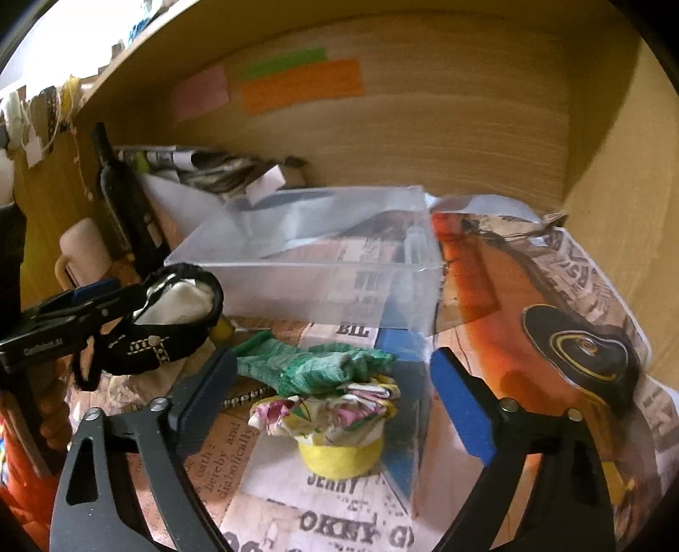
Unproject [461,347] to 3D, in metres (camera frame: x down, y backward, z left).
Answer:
(0.056, -0.197, -0.108)

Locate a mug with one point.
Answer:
[81, 250]

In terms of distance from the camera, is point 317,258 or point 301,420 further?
point 317,258

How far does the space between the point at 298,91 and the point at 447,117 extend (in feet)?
0.739

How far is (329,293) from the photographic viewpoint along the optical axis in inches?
8.27

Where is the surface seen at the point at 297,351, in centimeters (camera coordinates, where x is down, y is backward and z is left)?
(5.0, -18.3, 2.6)

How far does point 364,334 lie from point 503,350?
125 millimetres

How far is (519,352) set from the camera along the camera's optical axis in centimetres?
17.5

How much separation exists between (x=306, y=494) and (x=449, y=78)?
456 millimetres

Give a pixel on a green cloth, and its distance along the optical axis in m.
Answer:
(314,365), 0.135 m

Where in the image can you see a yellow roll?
(340, 459)

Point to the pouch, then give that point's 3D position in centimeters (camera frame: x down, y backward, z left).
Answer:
(178, 323), at (2.9, -15.8, 10.7)

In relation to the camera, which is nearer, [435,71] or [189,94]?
[435,71]

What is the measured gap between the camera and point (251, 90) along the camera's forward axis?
1.111 ft

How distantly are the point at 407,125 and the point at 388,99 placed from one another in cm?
4.6

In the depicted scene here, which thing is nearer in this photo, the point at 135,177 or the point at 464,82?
the point at 464,82

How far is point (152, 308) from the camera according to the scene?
0.164 metres

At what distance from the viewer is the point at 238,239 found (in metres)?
0.357

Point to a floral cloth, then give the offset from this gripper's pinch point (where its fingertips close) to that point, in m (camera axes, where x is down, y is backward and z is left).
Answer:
(331, 414), offset (0.026, 0.018, 0.002)

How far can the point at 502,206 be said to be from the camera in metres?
0.329

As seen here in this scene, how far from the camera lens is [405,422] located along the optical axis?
0.497ft

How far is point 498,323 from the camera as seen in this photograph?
20.8 cm

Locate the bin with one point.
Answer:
(314, 263)
